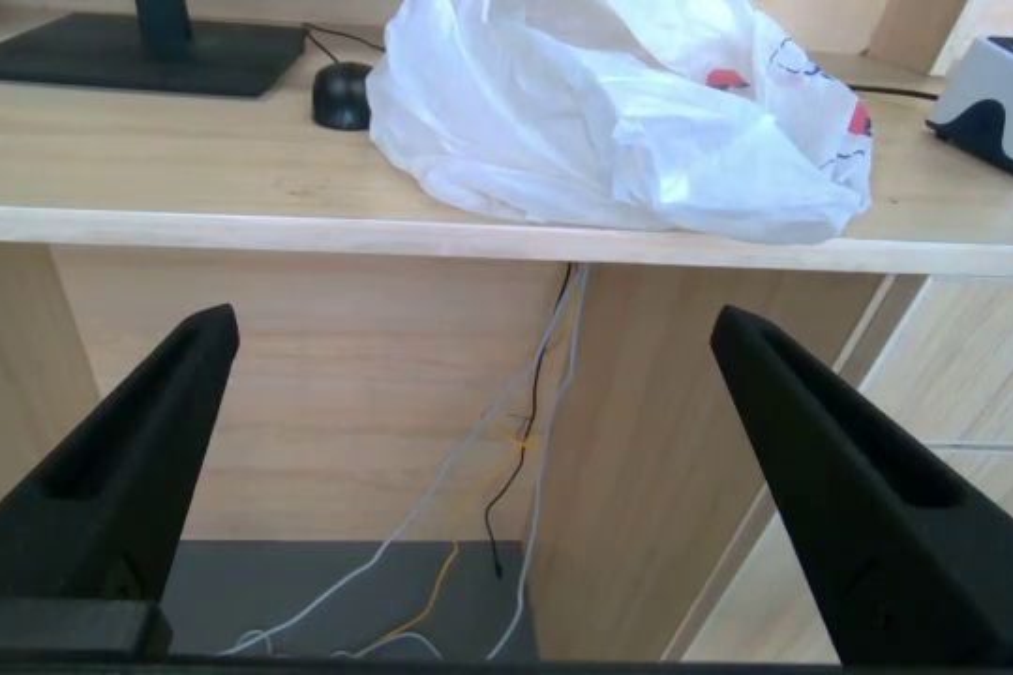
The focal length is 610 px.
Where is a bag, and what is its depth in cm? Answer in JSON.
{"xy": [608, 113], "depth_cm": 21.8}
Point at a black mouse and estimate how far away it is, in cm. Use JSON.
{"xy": [342, 96], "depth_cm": 41.2}
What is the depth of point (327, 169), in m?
0.360
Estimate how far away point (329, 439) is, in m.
1.034
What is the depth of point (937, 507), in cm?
8.2
